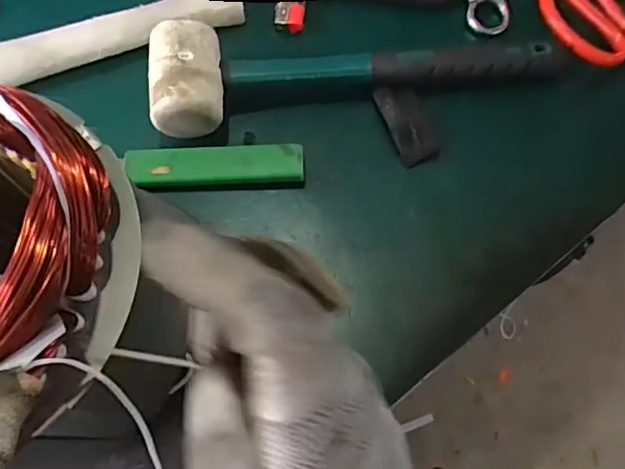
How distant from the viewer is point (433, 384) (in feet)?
3.435

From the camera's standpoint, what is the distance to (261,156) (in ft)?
1.230

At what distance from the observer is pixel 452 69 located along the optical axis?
15.22 inches

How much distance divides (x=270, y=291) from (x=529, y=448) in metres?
1.000

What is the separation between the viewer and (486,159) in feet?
1.267

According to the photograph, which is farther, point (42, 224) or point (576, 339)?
point (576, 339)

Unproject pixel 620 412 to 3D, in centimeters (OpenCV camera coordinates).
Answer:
(55.9, 32.3, 103.1)

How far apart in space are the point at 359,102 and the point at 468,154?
8.4 cm

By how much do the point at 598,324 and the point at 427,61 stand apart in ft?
2.735

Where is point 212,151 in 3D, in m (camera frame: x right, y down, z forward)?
(-0.068, -0.056, 0.382)

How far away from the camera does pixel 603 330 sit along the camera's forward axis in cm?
102.6

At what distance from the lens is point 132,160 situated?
372 mm

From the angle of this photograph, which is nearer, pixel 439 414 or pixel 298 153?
pixel 298 153

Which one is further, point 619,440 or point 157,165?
point 619,440

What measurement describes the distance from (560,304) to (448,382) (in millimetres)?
268

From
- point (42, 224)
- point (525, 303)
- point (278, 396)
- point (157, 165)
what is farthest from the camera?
point (525, 303)

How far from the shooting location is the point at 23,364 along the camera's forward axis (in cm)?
17.1

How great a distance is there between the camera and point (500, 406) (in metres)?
1.000

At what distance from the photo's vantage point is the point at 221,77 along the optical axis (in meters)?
0.374

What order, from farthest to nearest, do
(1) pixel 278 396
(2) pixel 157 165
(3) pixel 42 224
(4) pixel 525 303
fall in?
(4) pixel 525 303
(2) pixel 157 165
(3) pixel 42 224
(1) pixel 278 396

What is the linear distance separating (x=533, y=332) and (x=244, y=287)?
42.91 inches

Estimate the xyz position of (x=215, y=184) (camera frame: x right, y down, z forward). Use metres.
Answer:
(-0.064, -0.033, 0.372)

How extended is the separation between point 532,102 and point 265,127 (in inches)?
7.45
